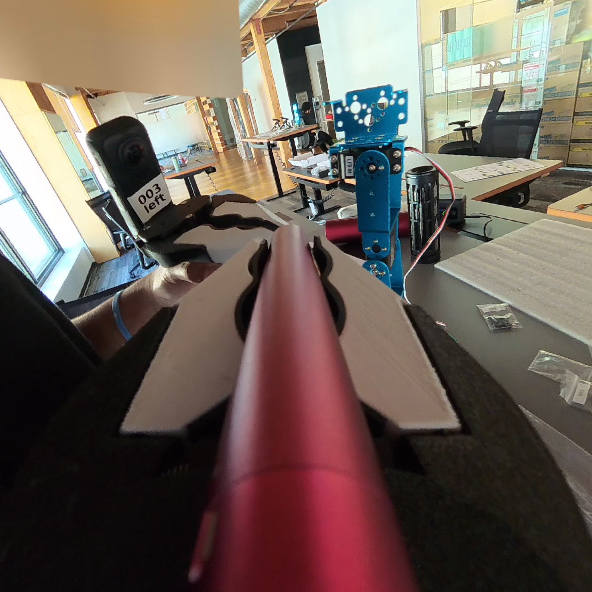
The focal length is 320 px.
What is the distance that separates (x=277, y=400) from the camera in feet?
0.183

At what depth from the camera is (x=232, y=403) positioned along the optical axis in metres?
0.062

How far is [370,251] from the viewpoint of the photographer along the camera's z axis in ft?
0.909

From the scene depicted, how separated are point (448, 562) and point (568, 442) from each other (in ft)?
1.231

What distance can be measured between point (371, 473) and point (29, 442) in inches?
10.21

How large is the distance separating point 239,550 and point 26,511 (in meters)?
0.036

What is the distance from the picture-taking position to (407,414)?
0.221 feet

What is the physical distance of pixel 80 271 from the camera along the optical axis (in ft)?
13.483

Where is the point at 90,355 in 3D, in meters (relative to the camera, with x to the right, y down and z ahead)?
(-0.194, 0.054, 0.310)

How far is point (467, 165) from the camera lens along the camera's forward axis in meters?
2.155

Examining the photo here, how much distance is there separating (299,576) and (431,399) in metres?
0.041

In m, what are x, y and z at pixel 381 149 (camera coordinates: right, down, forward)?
(0.065, -0.112, 0.238)

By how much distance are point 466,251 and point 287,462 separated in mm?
701

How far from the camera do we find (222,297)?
9.8 centimetres

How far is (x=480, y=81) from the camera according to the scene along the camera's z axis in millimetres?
4068

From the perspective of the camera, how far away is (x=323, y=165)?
10.712 ft

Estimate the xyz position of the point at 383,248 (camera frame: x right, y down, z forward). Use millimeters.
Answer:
(75, -42, 271)

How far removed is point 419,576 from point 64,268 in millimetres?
4747
